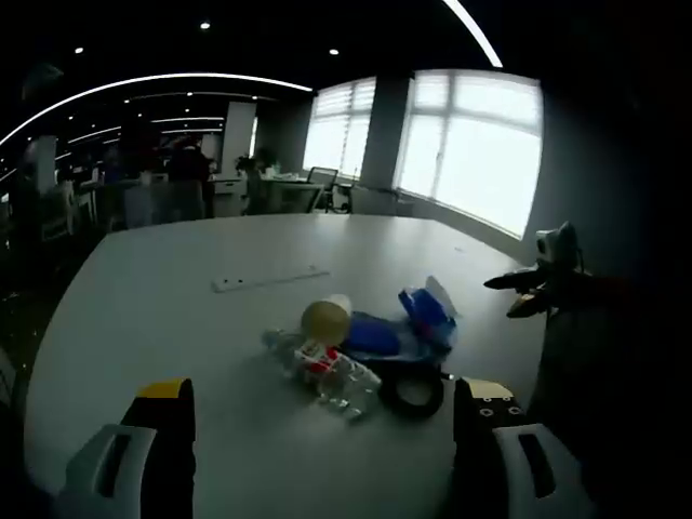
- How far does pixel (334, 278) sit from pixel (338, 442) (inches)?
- approx 14.9 inches
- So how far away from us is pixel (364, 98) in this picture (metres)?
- About 2.697 metres.
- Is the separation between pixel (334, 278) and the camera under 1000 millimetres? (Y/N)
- Y.
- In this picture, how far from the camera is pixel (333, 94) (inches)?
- Roughly 127.0 inches from the viewpoint.
